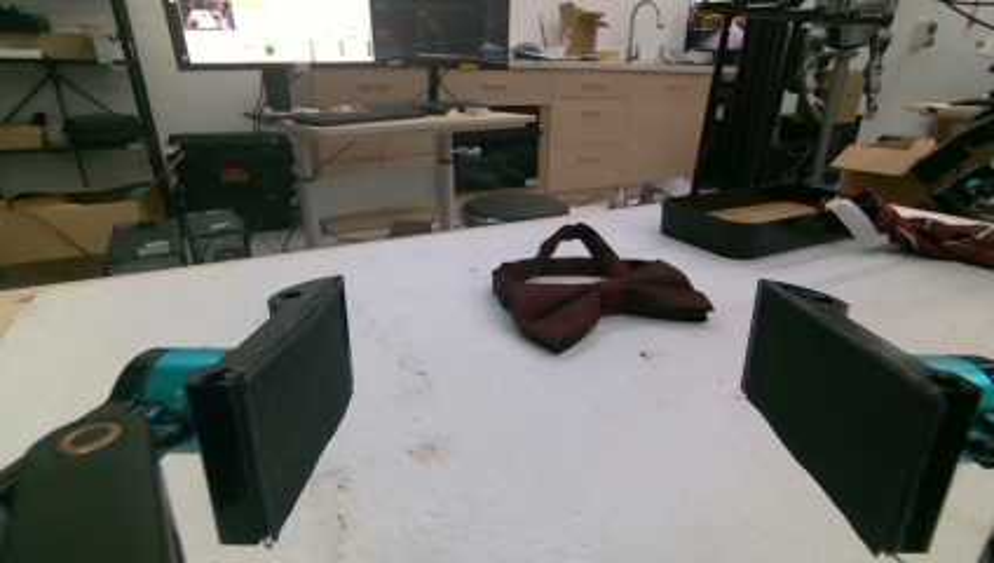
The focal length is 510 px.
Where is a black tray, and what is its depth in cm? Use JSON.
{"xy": [699, 224], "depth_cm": 42.3}
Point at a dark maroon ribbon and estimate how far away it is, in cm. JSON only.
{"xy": [648, 289], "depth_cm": 30.4}
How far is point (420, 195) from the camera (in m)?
2.108
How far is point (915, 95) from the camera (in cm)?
349.5
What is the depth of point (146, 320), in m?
0.301
